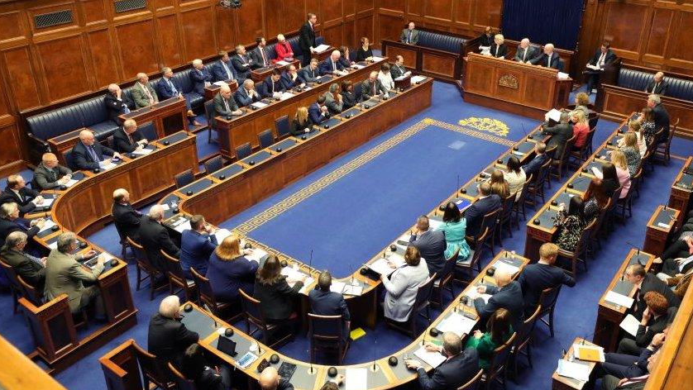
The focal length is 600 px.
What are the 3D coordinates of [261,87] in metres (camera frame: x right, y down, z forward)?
(-1.86, -2.35, 13.10)

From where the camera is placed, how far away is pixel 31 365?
144cm

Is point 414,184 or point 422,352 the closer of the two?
point 422,352

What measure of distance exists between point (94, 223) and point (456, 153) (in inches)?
279

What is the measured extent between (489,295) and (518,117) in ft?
27.2

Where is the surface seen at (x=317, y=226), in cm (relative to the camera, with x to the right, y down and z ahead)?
(-49, 53, 996)

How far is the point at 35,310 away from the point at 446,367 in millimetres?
4584

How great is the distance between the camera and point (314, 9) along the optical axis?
54.9 ft

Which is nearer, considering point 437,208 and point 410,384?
point 410,384

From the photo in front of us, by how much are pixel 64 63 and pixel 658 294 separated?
1105 cm

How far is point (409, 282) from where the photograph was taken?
7.17m

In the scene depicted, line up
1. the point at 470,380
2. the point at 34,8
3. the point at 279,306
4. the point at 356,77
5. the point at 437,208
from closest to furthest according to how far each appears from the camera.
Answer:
the point at 470,380 → the point at 279,306 → the point at 437,208 → the point at 34,8 → the point at 356,77

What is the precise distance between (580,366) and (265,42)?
1196 centimetres

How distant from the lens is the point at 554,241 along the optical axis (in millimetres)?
8608

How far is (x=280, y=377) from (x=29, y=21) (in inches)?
348

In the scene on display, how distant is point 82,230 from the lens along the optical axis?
955 centimetres

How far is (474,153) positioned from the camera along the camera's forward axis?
12465mm

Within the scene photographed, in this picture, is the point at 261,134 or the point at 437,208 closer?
the point at 437,208

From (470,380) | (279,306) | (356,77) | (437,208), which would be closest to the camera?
(470,380)

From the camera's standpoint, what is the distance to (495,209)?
853cm

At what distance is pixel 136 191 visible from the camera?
10.3 meters

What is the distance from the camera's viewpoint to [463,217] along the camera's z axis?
8.47 m

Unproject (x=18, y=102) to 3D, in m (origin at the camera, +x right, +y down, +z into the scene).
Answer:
(-6.15, -1.73, 11.32)
